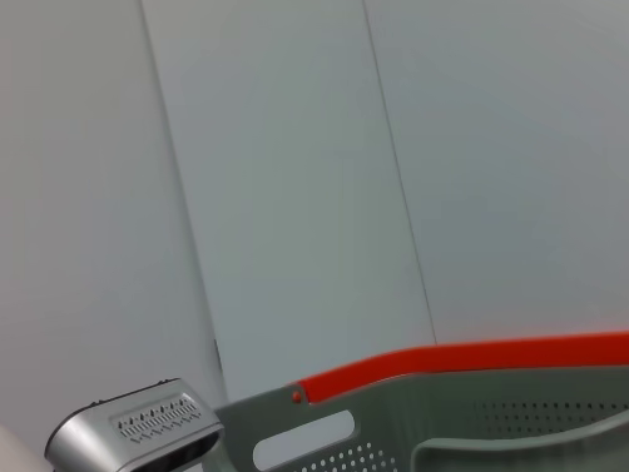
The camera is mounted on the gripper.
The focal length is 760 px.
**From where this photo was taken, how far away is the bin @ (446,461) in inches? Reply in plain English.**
Around 14in.

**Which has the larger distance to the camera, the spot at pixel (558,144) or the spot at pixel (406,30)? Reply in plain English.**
The spot at pixel (406,30) is the farther one.

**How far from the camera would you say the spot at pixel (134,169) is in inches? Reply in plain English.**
The camera is 39in from the spot at pixel (134,169).

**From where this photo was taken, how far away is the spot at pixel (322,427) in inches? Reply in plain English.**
That's 35in.

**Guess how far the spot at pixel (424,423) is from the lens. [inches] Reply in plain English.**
27in from the camera.

